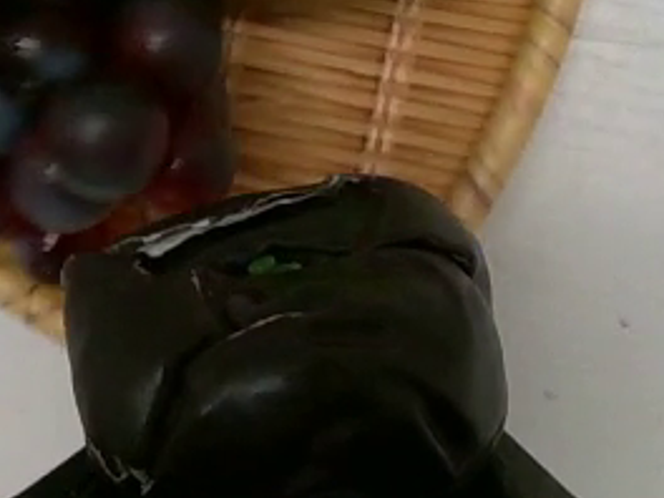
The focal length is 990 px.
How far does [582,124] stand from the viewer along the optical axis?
22.5 cm

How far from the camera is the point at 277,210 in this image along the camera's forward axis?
0.420ft

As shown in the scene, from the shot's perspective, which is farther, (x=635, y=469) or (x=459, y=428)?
(x=635, y=469)

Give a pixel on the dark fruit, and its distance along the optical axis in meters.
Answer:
[290, 393], 0.108 meters

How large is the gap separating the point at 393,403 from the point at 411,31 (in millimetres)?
114

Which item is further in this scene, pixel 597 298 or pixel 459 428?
pixel 597 298

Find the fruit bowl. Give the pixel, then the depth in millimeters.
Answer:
[542,41], 199 millimeters

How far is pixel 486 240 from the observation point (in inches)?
9.20

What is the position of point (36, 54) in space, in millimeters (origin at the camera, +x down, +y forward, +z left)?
(-32, 165, 48)

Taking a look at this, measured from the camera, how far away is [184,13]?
0.17 m

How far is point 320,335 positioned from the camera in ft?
0.36

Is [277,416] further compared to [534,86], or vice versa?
[534,86]

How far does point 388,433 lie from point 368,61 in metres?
0.12

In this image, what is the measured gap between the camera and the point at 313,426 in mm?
109

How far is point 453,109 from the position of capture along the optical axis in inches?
8.13

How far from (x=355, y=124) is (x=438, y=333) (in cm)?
10.2

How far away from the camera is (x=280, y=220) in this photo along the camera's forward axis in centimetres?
12.6

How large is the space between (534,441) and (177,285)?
15.1cm

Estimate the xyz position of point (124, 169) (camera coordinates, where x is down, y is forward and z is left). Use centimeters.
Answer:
(-1.3, 17.0, 3.5)
